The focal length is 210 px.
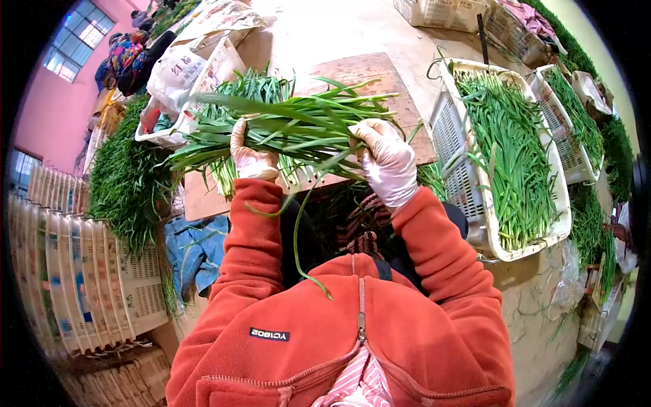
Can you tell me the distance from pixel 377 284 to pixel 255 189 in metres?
0.219

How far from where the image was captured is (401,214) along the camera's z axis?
0.862 ft

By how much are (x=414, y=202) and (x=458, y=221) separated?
184 mm

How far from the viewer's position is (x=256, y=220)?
12.19 inches

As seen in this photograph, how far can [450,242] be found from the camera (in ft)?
0.835

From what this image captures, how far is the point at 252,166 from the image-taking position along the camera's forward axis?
31.0cm

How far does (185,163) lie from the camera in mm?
316

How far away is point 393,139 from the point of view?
24.2 centimetres

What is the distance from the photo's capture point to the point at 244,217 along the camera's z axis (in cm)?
30.5

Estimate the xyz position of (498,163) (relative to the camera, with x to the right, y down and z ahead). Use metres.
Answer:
(0.501, -0.127, 0.449)

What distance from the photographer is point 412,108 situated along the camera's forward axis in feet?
1.663

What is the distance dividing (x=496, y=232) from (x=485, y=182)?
13.5 cm

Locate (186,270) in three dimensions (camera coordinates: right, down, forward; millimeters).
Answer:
(-747, 337, 876)

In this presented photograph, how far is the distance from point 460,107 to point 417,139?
7.89 inches

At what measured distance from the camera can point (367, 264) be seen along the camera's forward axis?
391mm

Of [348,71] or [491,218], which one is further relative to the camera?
[348,71]

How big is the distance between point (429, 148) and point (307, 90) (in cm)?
39.1

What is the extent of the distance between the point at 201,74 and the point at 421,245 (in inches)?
41.65

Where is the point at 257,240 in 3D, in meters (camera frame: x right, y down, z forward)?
(-0.111, 0.053, 0.310)
